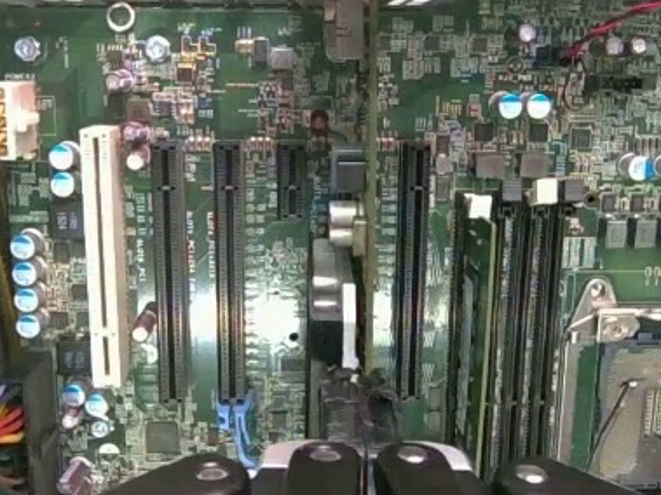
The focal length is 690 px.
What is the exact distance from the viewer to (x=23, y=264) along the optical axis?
0.223m

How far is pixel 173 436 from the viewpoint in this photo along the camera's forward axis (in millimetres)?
249

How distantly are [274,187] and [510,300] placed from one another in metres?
0.090

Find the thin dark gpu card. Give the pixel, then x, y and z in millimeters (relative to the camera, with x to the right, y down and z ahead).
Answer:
(332,283), at (0, 9, 173)

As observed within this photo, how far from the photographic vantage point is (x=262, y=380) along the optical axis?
0.806 ft

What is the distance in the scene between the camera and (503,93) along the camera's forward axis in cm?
22.3

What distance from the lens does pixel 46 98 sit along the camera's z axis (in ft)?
0.710

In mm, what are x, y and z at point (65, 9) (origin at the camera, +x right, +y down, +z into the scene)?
(-84, -75, 210)

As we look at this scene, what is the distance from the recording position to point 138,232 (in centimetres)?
23.0

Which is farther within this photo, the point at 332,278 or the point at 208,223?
the point at 208,223

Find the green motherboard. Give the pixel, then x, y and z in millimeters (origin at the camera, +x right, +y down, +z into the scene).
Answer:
(269, 213), at (-21, -12, 231)

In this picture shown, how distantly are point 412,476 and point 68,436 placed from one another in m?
0.175

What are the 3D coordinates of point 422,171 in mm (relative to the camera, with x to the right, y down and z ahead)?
(30, -25, 222)

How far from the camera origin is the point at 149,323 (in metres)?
0.234

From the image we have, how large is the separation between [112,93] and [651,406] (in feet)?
0.718

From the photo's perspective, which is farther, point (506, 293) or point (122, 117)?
point (506, 293)

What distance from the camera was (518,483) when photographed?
103 millimetres

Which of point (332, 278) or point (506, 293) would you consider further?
point (506, 293)

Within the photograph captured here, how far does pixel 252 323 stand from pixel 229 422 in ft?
0.124
